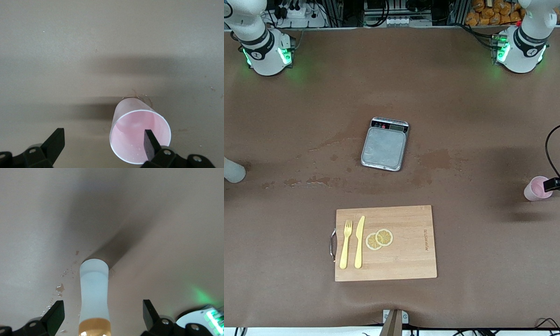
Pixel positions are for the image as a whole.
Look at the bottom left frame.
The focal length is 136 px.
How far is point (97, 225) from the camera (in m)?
0.270
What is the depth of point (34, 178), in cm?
21.0
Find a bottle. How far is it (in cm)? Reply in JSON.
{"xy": [93, 287], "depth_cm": 26.1}
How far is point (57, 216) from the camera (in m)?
0.250
